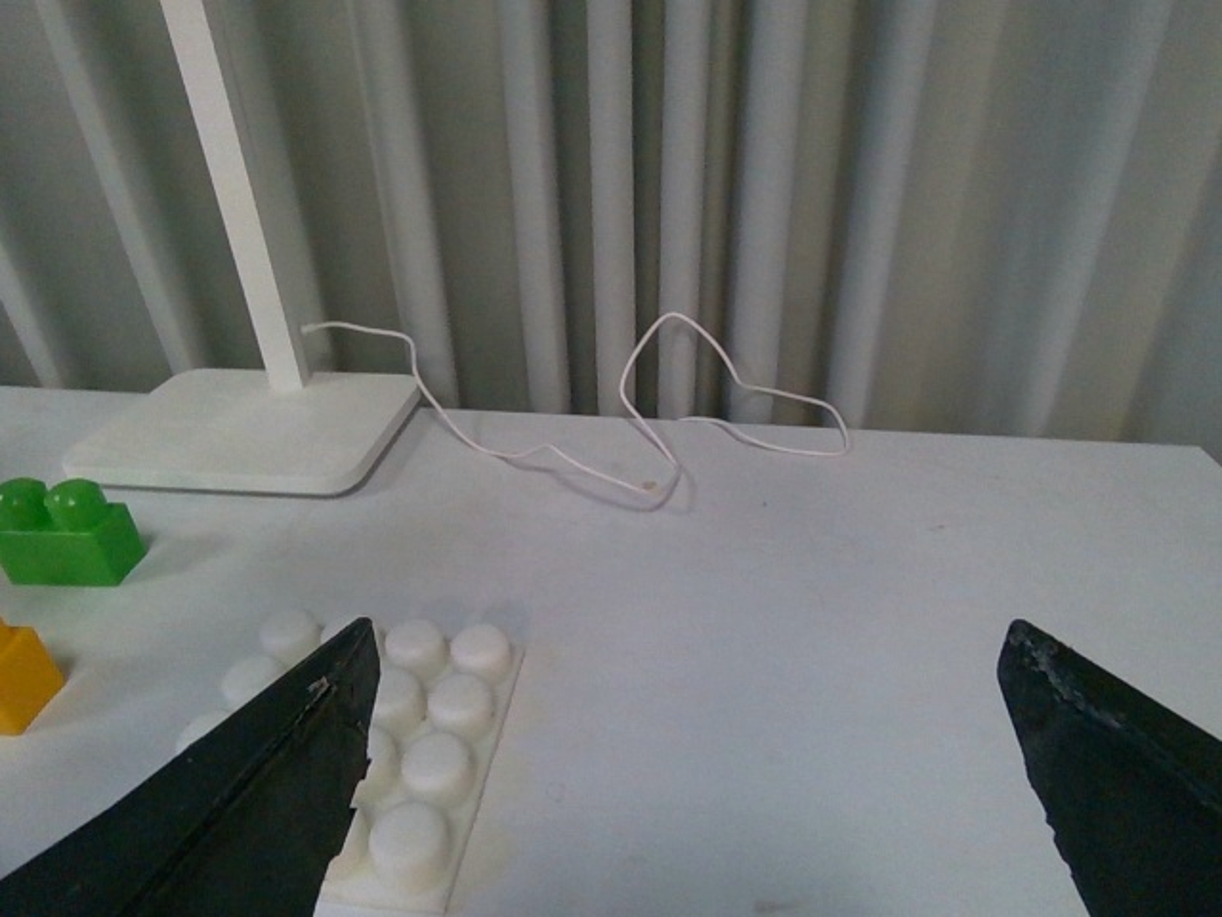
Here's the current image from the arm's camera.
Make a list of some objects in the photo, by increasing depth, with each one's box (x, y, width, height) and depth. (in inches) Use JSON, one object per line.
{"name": "white studded baseplate", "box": [223, 611, 300, 302], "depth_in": 12.4}
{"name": "orange toy block", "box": [0, 621, 65, 115], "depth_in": 13.5}
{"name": "green toy block", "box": [0, 478, 145, 108], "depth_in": 16.0}
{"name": "white lamp", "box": [63, 0, 357, 495], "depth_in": 21.8}

